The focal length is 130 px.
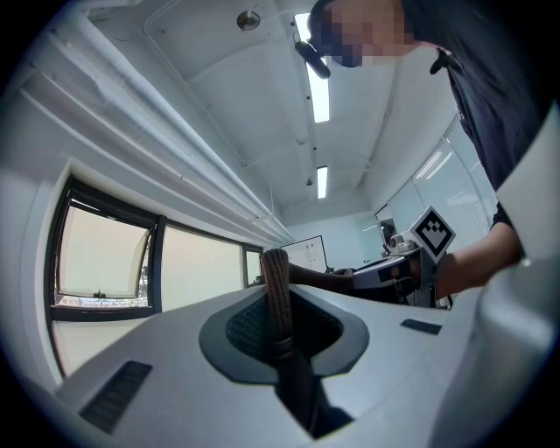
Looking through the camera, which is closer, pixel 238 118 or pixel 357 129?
pixel 238 118

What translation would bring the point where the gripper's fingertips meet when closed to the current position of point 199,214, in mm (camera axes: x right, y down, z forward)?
(-869, -131, 1197)

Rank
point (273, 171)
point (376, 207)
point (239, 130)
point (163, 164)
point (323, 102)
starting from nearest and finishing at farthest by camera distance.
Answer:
point (163, 164) → point (323, 102) → point (239, 130) → point (273, 171) → point (376, 207)

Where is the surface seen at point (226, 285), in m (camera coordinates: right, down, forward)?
(-0.852, 1.023, 1.915)

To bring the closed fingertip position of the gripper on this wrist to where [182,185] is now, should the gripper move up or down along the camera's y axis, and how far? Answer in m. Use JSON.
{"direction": "up", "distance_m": 0.403}

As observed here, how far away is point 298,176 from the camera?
3.12 metres

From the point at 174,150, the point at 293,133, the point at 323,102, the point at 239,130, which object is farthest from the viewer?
the point at 293,133

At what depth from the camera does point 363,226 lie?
11.631ft

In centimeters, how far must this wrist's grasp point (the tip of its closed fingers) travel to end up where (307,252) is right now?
261.1

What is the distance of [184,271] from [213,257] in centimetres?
53.6

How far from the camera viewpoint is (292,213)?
14.222 feet

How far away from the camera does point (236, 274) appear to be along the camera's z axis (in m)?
2.25

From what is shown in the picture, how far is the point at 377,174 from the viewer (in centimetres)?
283.9

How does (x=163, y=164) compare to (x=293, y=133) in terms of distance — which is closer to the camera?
(x=163, y=164)

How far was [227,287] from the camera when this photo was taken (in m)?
1.94

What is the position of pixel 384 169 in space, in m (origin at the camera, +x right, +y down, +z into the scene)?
(2.462, -1.237, 2.501)

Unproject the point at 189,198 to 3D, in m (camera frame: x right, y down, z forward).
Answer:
(-0.915, -0.242, 1.184)

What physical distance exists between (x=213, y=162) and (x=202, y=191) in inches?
19.14

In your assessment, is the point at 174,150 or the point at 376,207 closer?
the point at 174,150

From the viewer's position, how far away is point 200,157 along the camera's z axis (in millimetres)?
785

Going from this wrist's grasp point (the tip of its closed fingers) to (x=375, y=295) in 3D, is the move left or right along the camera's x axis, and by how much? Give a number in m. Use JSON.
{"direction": "right", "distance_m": 0.135}

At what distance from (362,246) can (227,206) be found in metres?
3.65

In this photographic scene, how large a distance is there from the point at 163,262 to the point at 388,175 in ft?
13.78

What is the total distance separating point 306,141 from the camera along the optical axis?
220.3cm

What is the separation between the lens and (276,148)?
90.37 inches

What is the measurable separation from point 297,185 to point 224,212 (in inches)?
91.12

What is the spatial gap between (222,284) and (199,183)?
1562 mm
